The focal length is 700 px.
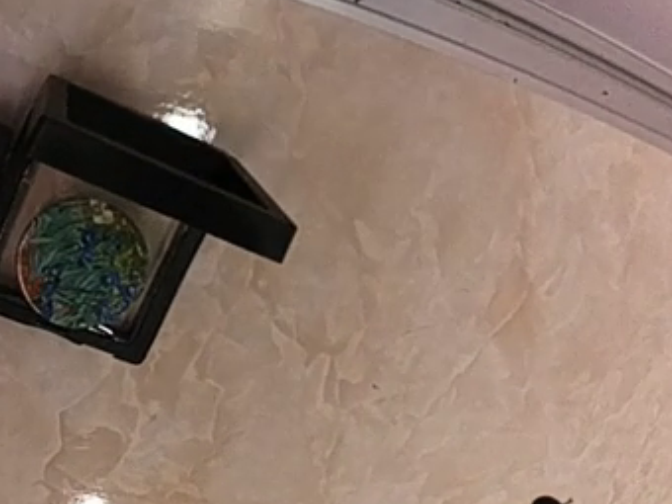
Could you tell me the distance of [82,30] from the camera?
205 mm

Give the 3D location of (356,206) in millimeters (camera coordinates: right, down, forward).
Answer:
(8, -17, 263)

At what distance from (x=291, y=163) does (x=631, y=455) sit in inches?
11.40

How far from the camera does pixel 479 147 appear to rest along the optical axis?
0.277 m

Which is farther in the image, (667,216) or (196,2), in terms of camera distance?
(667,216)

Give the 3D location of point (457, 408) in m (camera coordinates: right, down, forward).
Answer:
(0.057, 0.072, 0.316)

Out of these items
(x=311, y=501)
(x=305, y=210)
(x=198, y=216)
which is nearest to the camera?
(x=198, y=216)

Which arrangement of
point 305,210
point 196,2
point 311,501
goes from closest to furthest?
point 196,2 < point 305,210 < point 311,501

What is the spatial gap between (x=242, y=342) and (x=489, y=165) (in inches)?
4.79

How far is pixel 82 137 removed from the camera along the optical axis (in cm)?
14.6

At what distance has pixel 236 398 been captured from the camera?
10.57 inches

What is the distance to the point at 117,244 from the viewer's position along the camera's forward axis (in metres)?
0.216

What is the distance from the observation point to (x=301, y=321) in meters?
0.269

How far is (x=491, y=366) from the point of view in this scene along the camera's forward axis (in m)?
0.316

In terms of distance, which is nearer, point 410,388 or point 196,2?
point 196,2

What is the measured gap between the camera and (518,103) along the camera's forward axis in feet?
0.916

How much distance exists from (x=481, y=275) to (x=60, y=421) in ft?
0.595

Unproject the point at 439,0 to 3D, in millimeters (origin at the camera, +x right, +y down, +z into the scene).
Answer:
(49, -112, 301)

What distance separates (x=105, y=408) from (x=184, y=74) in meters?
0.127

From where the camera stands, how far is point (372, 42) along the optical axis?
0.245 metres

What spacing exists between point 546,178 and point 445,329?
0.078m

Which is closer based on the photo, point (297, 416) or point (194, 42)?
point (194, 42)

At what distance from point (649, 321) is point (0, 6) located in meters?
0.341
